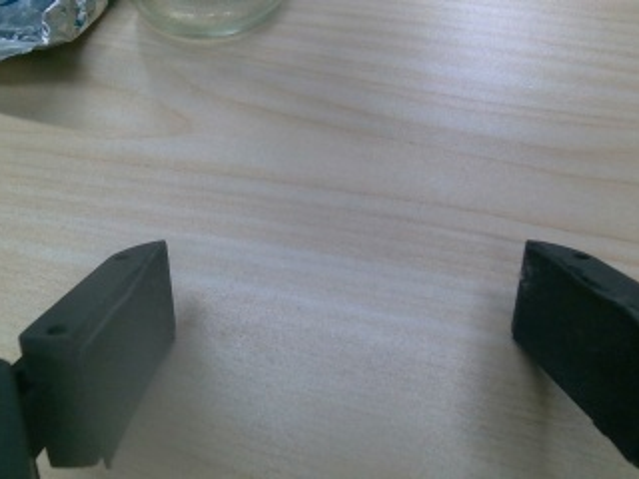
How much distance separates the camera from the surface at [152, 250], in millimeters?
Close to 82 mm.
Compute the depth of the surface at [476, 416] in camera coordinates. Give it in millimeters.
About 99 mm from the camera.
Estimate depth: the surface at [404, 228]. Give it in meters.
Roughly 0.12 m from the viewpoint.
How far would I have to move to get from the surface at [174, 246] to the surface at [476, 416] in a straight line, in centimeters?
The distance is about 8 cm.
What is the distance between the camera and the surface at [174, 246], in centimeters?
Roughly 11 cm from the viewpoint.
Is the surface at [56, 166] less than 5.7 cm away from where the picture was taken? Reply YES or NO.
NO
